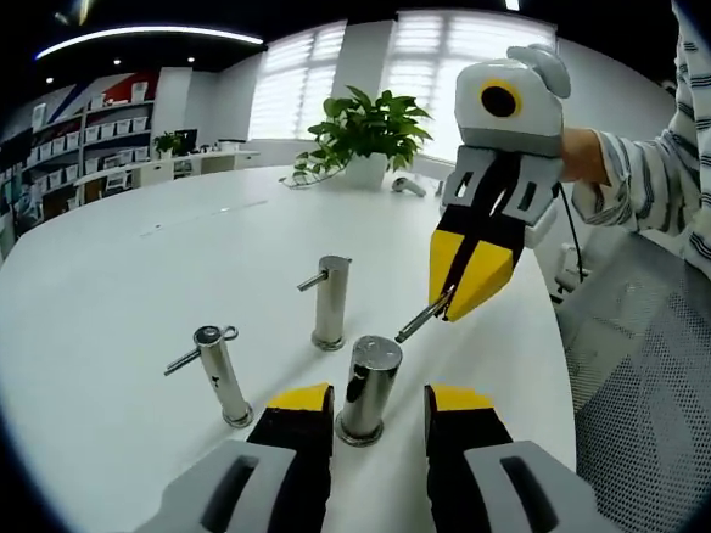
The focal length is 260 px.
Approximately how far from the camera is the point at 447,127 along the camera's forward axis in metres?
2.066

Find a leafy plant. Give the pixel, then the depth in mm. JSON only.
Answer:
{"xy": [364, 128], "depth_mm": 731}

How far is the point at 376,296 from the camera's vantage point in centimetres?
25.3

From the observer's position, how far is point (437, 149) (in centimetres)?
218.1

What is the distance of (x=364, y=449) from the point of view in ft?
0.368

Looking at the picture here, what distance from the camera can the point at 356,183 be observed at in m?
0.839

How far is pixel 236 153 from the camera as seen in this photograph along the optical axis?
8.853ft

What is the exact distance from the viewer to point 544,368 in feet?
0.566

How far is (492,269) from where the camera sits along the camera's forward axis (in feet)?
0.388

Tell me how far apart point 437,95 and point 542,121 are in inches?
100.25

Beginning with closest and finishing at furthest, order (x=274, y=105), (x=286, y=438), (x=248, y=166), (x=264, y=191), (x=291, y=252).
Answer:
(x=286, y=438)
(x=291, y=252)
(x=264, y=191)
(x=248, y=166)
(x=274, y=105)

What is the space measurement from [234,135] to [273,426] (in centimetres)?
485.0

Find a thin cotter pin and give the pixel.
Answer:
(413,324)

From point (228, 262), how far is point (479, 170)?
27.0cm

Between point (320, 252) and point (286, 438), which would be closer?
point (286, 438)

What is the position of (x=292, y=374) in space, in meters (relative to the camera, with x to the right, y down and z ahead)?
(-0.042, 0.070, 0.155)

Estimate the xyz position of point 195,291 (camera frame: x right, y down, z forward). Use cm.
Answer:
(-15.7, 2.3, 21.6)

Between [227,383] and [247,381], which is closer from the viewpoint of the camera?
[227,383]

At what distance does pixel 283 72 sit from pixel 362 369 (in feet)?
13.683
